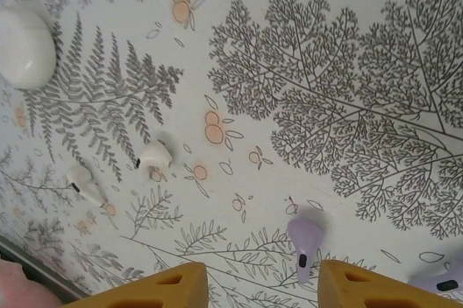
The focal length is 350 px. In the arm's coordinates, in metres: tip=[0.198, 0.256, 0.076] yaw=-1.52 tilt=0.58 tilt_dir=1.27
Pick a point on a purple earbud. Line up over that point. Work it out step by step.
Purple earbud: at (303, 241)
Going straight down, the gripper lands at: (341, 199)
Gap right in the image ≈ -0.011 m
Gap up in the image ≈ -0.017 m
Image right, in the arm's axes = (cos(yaw), sin(yaw)) = (cos(-1.52), sin(-1.52)) = (0.051, -0.999)
Image up, in the arm's axes = (-sin(yaw), cos(yaw)) = (0.999, 0.051)
Move = gap right × image right + gap up × image up = -0.011 × (0.051, -0.999) + (-0.017) × (0.999, 0.051) = (-0.018, 0.010) m
Goal = tip + move = (0.198, 0.256) + (-0.018, 0.010) = (0.180, 0.266) m
Distance to move = √((-0.018)² + 0.010²) = 0.021 m
Lined up already (within 0.02 m)? 0.021 ≥ 0.02, so no
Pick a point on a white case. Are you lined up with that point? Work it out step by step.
White case: at (19, 47)
Going straight down, the gripper lands at: (341, 199)
Gap right in the image ≈ -0.196 m
Gap up in the image ≈ 0.065 m
Image right, in the arm's axes = (cos(yaw), sin(yaw)) = (cos(-1.52), sin(-1.52)) = (0.051, -0.999)
Image up, in the arm's axes = (-sin(yaw), cos(yaw)) = (0.999, 0.051)
Move = gap right × image right + gap up × image up = -0.196 × (0.051, -0.999) + 0.065 × (0.999, 0.051) = (0.055, 0.199) m
Goal = tip + move = (0.198, 0.256) + (0.055, 0.199) = (0.253, 0.455) m
Distance to move = √(0.055² + 0.199²) = 0.206 m
Lined up (within 0.02 m)? 0.206 ≥ 0.02, so no
